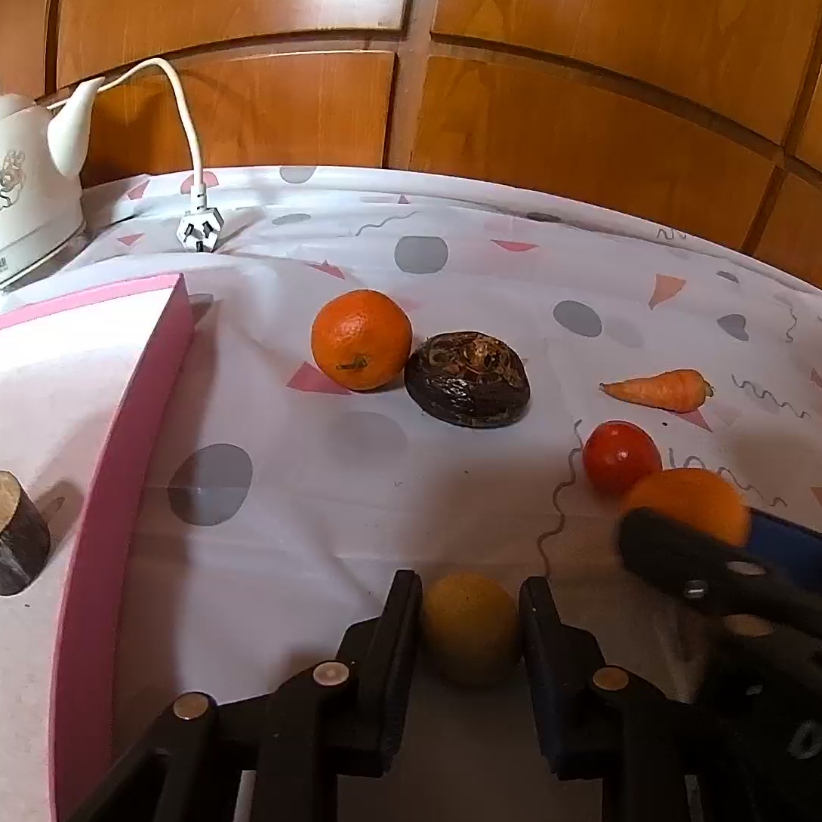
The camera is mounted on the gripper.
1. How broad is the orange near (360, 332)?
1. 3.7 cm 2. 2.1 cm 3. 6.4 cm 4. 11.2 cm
1
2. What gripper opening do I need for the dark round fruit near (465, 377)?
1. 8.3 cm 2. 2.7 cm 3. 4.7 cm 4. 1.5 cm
3
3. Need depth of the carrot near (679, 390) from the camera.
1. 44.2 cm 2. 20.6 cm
2
